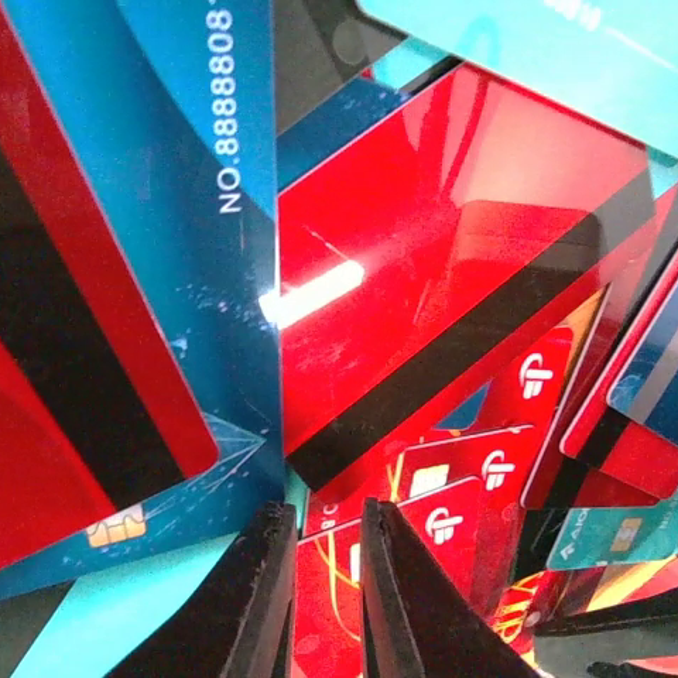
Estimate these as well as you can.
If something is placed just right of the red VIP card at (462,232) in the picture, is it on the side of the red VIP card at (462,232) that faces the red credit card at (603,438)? Yes.
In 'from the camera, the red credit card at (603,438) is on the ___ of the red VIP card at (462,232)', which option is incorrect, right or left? Left.
